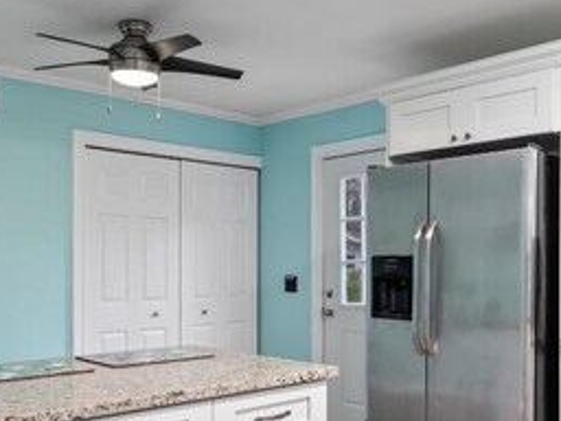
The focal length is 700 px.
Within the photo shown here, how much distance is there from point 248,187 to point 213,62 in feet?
4.85

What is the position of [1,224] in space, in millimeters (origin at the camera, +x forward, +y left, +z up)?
(4004, 1616, -90)

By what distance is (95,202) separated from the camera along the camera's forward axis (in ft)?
14.6

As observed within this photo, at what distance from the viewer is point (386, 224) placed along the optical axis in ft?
11.8

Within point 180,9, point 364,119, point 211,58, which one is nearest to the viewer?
point 180,9

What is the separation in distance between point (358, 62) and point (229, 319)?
2.14 m

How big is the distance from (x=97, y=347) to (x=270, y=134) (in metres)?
2.10

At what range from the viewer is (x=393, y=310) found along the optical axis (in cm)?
353

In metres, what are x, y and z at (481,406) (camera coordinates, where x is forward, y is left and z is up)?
(3.13, -0.92, -0.90)

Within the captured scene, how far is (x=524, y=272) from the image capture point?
303 centimetres

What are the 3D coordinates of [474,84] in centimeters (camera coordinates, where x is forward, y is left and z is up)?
(348, -94, 60)

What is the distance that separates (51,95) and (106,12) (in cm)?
120

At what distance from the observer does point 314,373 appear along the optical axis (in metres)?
2.15

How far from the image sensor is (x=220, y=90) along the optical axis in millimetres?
4642

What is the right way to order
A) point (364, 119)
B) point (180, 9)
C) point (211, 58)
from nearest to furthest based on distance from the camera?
point (180, 9) < point (211, 58) < point (364, 119)

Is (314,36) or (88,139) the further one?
(88,139)

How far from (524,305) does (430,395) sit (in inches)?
25.9

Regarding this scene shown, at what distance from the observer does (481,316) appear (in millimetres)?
3162

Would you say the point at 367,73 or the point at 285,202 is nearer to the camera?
the point at 367,73

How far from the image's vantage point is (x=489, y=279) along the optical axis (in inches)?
124

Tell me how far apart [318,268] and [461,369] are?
1.86 metres

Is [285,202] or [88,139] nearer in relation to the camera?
[88,139]

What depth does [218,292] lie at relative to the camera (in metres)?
5.11
